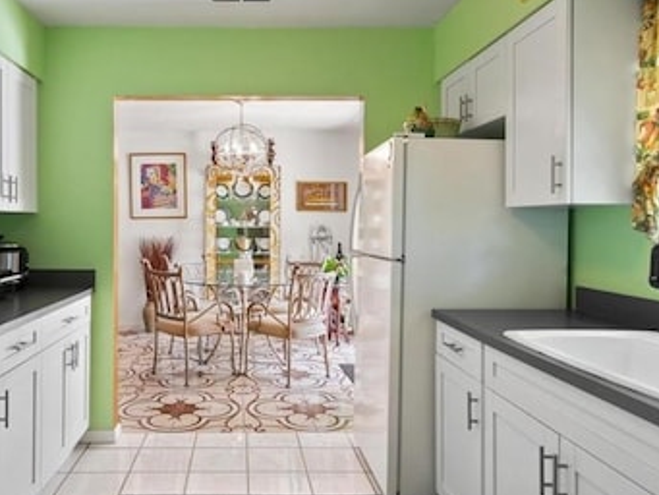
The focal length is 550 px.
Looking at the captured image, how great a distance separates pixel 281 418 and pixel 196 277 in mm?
3153

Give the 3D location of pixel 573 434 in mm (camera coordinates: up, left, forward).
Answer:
(-499, -638, 1635)

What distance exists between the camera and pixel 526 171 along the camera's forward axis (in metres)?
2.49

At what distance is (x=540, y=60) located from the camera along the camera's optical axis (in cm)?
238

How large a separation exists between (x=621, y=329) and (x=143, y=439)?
2.60m

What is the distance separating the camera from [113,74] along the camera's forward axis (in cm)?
318

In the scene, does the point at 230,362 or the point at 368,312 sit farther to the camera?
the point at 230,362

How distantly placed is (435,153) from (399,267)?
1.82 feet

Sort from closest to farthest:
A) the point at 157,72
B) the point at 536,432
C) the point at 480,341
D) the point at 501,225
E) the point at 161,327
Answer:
the point at 536,432 → the point at 480,341 → the point at 501,225 → the point at 157,72 → the point at 161,327

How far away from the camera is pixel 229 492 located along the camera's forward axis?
2.73m

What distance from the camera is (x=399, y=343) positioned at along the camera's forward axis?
2667 millimetres

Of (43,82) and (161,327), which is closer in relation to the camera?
(43,82)

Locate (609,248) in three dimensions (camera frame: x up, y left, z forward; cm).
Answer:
(0, -114, 253)

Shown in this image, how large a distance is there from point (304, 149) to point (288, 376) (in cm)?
328

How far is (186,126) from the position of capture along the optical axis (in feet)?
20.8

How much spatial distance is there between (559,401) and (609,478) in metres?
0.24

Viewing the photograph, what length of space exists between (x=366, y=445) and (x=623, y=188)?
1.76 metres

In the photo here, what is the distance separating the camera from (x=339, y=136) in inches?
276

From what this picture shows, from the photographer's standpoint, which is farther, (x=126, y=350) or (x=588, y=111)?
(x=126, y=350)

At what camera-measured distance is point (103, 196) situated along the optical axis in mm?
3195

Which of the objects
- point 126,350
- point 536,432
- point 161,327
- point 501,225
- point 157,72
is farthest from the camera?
point 126,350

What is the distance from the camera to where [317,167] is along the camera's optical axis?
698 centimetres

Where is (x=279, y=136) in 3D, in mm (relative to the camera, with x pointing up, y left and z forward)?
(1392, 657, 6830)
